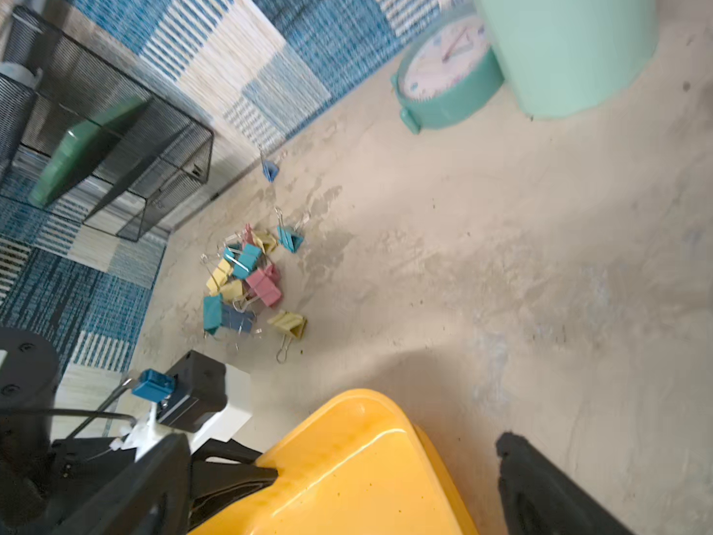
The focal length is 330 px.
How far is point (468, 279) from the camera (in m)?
0.29
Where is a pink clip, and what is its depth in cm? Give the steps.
Position in the image: (258, 281)
Edges: (252, 273), (276, 302)
Span in pixels = sqrt((276 - 252)**2 + (302 - 273)**2) = 38 px
Real span ~ 5.3 cm
Distance = focal length * real span / span in pixels = 330 * 5.3 / 38 = 46.0 cm
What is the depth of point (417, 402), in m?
0.28
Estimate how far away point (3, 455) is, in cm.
17.6
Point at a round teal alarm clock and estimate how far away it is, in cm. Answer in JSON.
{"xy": [446, 80], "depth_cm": 35.0}
